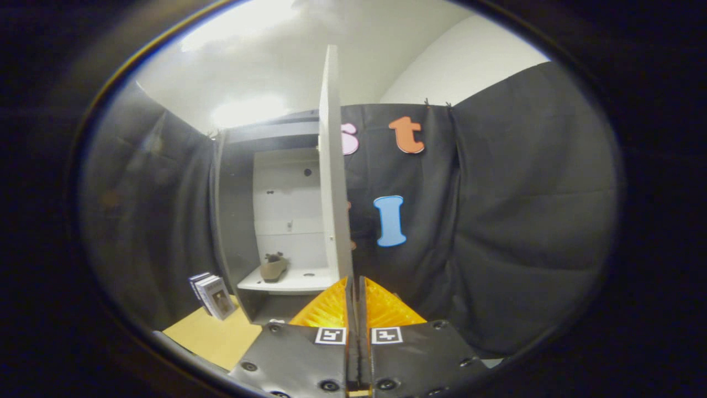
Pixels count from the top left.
<question>pixel (273, 181) vs pixel (364, 172), which is further away</question>
<answer>pixel (364, 172)</answer>
<question>Give me the range from the camera to pixel (435, 285). Report lengths in millimetres. Just the number.</question>
<answer>945</answer>
<question>From the camera, how far is pixel (465, 197) (millimetres)? Just the number.</question>
<answer>836</answer>
<question>closer one? pixel (397, 229) / pixel (497, 153)</question>
<answer>pixel (497, 153)</answer>
<question>How far from the camera would you say pixel (205, 223) is (millimetres)? Just the number.</question>
<answer>855</answer>
<question>How long would a straight line from pixel (205, 223) to pixel (273, 181) be (millimetres)? Just the number.</question>
<answer>647</answer>
